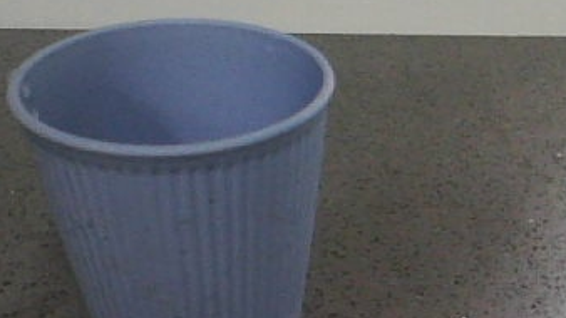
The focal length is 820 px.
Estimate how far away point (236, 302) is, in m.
0.222
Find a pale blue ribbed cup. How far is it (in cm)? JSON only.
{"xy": [174, 129], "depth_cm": 26.5}
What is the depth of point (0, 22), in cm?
50.9
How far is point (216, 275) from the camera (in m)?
0.214
